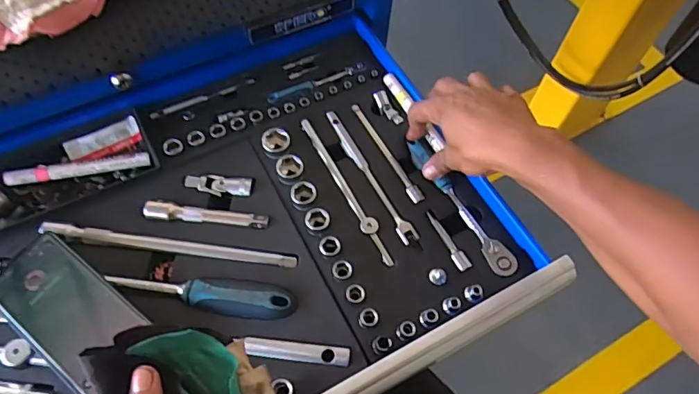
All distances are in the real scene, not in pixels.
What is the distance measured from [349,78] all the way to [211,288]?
0.943 feet

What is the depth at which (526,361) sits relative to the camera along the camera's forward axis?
121.9cm

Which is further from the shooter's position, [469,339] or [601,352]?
[601,352]

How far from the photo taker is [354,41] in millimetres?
606

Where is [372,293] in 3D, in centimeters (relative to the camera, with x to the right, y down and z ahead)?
(2.2, 9.0, 47.2)

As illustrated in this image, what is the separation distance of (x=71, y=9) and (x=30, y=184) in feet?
0.608

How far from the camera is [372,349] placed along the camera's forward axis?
0.452 metres

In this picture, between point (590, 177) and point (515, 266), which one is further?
point (515, 266)

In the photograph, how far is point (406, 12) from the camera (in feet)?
5.709

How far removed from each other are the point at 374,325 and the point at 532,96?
45.36 inches

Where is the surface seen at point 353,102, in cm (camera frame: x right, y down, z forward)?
(0.4, -10.9, 58.2)

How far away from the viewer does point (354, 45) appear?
1.984 ft

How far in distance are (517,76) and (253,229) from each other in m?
1.352

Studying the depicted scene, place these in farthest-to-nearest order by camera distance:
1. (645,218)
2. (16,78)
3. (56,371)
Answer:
(16,78) > (56,371) > (645,218)

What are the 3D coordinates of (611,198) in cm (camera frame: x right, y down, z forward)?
(18.5, 0.1, 35.6)

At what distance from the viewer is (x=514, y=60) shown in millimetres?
1607

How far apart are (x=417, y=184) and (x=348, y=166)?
77 millimetres

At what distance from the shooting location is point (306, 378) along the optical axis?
0.439m

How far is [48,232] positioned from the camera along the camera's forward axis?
483 millimetres

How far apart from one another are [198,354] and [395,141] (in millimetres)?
310

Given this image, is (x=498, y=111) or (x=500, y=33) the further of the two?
(x=500, y=33)

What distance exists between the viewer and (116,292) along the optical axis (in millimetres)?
446

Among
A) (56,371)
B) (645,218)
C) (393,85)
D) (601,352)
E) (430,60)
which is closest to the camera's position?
(645,218)
